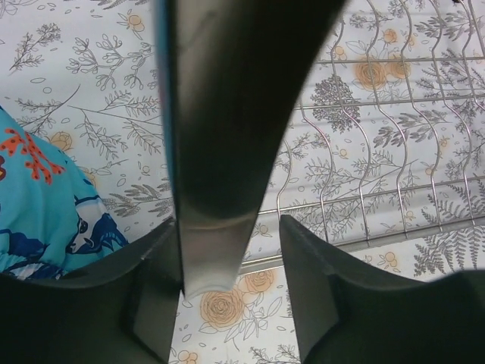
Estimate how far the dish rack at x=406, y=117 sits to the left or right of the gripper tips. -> 7.5 inches to the right.
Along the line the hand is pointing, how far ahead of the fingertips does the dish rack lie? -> 7.5 inches.
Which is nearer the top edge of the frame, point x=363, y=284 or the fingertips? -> The fingertips.
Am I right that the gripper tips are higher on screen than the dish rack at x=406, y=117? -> No.
